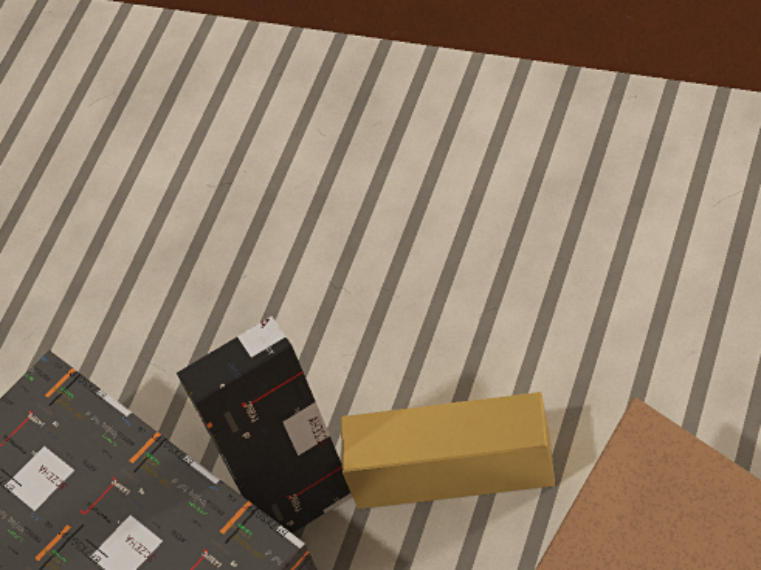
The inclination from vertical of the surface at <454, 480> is 0°.
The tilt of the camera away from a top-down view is 35°.
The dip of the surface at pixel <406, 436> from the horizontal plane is 0°.
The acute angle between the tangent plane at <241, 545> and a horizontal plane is 0°.
